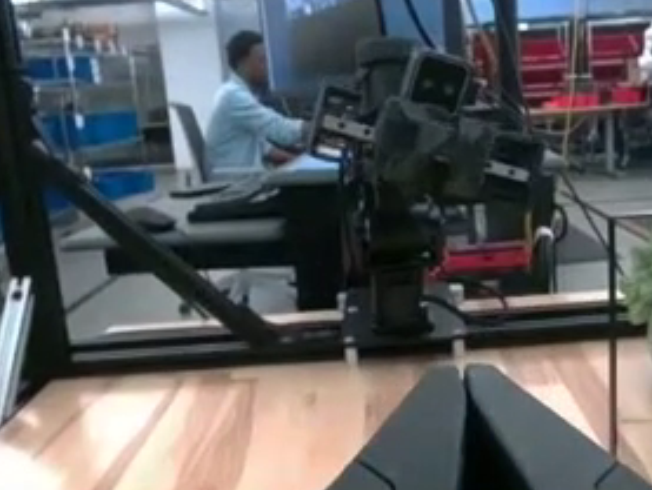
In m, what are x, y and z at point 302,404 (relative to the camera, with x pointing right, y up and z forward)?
(-0.019, -0.141, 0.676)

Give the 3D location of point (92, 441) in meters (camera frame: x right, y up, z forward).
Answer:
(-0.192, -0.164, 0.645)

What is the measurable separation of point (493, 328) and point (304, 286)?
1.514ft

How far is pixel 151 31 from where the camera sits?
474.5 centimetres

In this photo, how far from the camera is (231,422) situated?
2.139ft

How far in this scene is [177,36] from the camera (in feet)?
15.662

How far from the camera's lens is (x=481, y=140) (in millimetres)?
591

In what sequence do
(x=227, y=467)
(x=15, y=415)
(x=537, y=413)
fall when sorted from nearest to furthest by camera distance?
(x=537, y=413) → (x=227, y=467) → (x=15, y=415)

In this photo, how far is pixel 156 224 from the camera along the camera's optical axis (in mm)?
1224

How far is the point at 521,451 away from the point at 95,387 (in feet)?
2.473

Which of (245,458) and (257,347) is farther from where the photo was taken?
(257,347)

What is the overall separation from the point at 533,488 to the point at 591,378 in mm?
636

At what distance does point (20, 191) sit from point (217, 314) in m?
0.221

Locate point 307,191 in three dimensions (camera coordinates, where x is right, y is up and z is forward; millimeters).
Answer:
(-26, 80, 1185)

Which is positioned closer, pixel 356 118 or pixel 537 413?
pixel 537 413

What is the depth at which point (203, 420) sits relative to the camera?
0.664 m

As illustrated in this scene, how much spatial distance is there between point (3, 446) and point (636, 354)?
0.571 metres

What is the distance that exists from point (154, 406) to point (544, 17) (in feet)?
14.203

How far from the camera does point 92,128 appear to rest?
4.741m

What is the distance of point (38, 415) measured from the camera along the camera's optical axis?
71.3cm

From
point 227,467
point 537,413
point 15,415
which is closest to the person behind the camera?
point 537,413

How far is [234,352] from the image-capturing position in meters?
0.788
